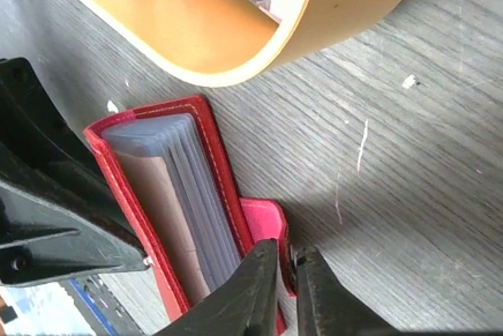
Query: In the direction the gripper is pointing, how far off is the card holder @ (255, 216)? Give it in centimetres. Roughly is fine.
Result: Roughly 3 centimetres
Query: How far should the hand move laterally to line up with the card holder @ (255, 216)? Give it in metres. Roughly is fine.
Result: Left 0.01 metres
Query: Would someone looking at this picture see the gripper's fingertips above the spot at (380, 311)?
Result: Yes
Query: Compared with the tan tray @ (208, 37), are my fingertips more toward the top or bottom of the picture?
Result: Bottom
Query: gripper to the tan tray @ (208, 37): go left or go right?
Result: Left
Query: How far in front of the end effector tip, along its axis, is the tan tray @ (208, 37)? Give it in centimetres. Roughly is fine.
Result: Roughly 2 centimetres
